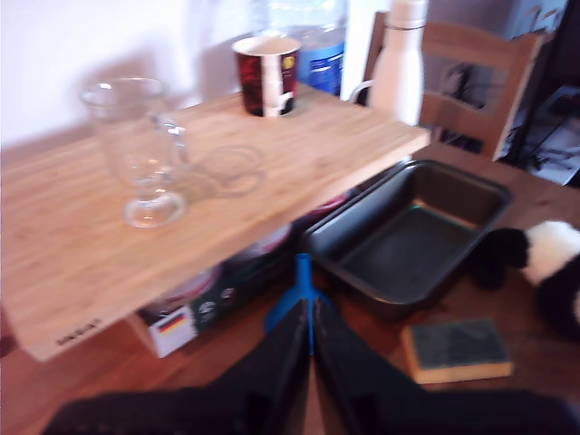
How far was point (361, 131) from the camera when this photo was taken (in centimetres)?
50.8

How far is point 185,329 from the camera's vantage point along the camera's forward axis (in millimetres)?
405

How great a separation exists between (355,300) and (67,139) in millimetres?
451

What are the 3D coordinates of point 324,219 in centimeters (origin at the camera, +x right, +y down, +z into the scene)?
(3.0, -0.7, 49.1)

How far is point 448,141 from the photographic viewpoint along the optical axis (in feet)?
2.70

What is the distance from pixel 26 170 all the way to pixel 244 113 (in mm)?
261

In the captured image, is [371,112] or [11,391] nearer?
[11,391]

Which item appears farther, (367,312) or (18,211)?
(367,312)

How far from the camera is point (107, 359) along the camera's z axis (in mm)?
419

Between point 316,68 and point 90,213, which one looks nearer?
point 90,213

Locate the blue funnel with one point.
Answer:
(304, 276)

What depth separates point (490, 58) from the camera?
711 mm

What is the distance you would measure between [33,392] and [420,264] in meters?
0.44

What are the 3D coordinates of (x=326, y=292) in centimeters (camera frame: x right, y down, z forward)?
(3.1, 7.9, 48.6)

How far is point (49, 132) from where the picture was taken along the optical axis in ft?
1.81

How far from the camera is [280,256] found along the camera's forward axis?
467mm

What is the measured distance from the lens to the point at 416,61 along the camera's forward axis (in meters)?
0.51

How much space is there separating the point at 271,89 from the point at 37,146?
0.33 meters
